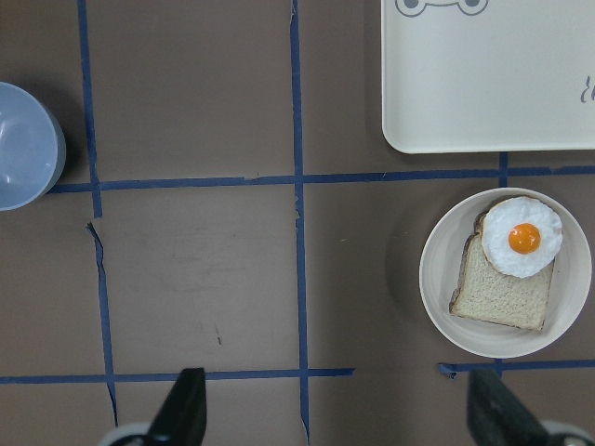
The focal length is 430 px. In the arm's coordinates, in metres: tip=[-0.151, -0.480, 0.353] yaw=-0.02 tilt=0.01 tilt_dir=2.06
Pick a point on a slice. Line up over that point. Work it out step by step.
Slice: pixel (498, 297)
Going straight down, the gripper lands at: (311, 242)
Offset right in the image ≈ 0.219 m
Offset up in the image ≈ -0.066 m
Image right, in the arm's axes = (cos(yaw), sin(yaw)) = (cos(-0.02), sin(-0.02)) = (1.000, -0.020)
Image up, in the arm's axes = (-sin(yaw), cos(yaw)) = (0.020, 1.000)
Move = offset right * image right + offset up * image up = 0.219 * (1.000, -0.020) + (-0.066) * (0.020, 1.000) = (0.218, -0.070) m
New position = tip + move = (-0.151, -0.480) + (0.218, -0.070) = (0.067, -0.550) m
Length of the move = sqrt(0.218^2 + (-0.070)^2) = 0.229 m
Lined up before moving (within 0.02 m)? 0.229 >= 0.02, so no
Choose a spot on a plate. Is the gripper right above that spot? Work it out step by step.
Plate: pixel (441, 270)
Going straight down, the gripper lands at: (311, 242)
Offset right in the image ≈ 0.156 m
Offset up in the image ≈ -0.036 m
Image right, in the arm's axes = (cos(yaw), sin(yaw)) = (cos(-0.02), sin(-0.02)) = (1.000, -0.020)
Image up, in the arm's axes = (-sin(yaw), cos(yaw)) = (0.020, 1.000)
Move = offset right * image right + offset up * image up = 0.156 * (1.000, -0.020) + (-0.036) * (0.020, 1.000) = (0.155, -0.039) m
New position = tip + move = (-0.151, -0.480) + (0.155, -0.039) = (0.004, -0.519) m
Length of the move = sqrt(0.155^2 + (-0.039)^2) = 0.160 m
Lined up (within 0.02 m)? 0.160 >= 0.02, so no
